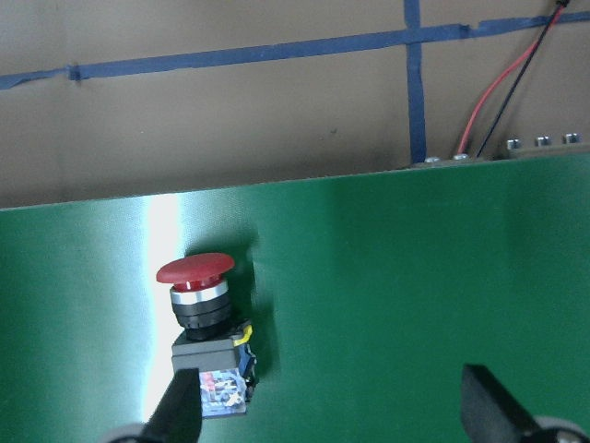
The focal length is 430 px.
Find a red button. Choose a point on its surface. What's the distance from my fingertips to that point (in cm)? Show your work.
Where the fingertips would meet: pixel (328, 376), depth ~ 16.0 cm
Red button: pixel (194, 272), depth ~ 21.3 cm
Ahead = object depth - fingertip depth = 21.3 - 16.0 = 5.3 cm
Right of the fingertips ~ -6.3 cm
Down from the fingertips ~ -3.2 cm
Straight-line distance = sqrt(ahead**2 + right**2 + down**2) = sqrt(5.3**2 + (-6.3)**2 + (-3.2)**2) = 8.8 cm
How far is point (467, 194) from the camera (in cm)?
21.9
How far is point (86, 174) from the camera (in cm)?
31.2
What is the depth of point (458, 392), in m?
0.227
